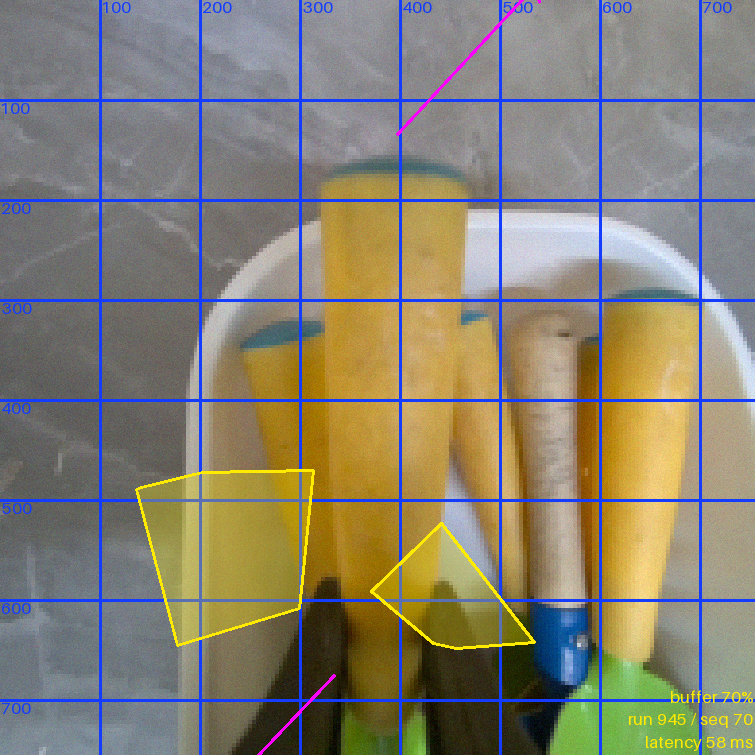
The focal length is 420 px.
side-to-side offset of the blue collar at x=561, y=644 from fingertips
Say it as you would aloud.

Right by six centimetres.

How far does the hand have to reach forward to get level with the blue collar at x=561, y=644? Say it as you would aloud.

Two centimetres.

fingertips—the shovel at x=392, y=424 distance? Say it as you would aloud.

Five centimetres.

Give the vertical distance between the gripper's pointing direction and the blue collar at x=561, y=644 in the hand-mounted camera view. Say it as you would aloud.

Down by five centimetres.

